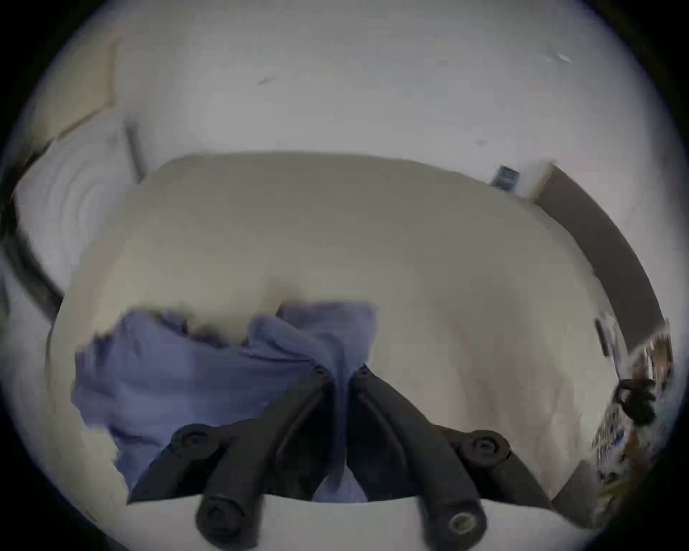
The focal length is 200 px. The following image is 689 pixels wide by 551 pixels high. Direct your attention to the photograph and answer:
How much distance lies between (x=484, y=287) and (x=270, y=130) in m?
0.840

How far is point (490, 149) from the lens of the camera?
72.9 cm

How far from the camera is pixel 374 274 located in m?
0.308

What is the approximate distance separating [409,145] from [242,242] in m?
0.787

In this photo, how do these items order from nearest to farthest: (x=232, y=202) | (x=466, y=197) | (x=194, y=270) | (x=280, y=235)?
(x=194, y=270) < (x=280, y=235) < (x=232, y=202) < (x=466, y=197)

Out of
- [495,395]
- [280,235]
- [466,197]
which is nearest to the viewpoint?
[495,395]

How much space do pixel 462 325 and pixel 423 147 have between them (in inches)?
31.64

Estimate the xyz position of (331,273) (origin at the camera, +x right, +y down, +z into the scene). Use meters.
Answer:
(-0.020, -0.004, 0.298)

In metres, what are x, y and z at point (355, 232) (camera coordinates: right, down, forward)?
(0.020, -0.081, 0.367)

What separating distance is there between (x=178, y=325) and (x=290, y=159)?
61.3cm

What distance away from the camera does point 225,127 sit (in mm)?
553

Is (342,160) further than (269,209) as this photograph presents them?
Yes

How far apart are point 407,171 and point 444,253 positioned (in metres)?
0.439

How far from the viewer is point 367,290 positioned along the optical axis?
28.8cm

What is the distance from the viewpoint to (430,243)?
38.1 cm

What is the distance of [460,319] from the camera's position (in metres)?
0.278

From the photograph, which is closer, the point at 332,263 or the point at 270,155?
the point at 332,263

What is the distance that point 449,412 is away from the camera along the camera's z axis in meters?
0.190

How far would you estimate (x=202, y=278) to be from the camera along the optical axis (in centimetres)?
25.8

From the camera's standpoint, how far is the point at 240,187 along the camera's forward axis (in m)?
0.435

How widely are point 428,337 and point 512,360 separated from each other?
0.167m

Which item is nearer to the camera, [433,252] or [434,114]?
[433,252]

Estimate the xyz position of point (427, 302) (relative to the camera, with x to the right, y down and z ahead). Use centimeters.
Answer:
(12.4, 4.0, 28.8)
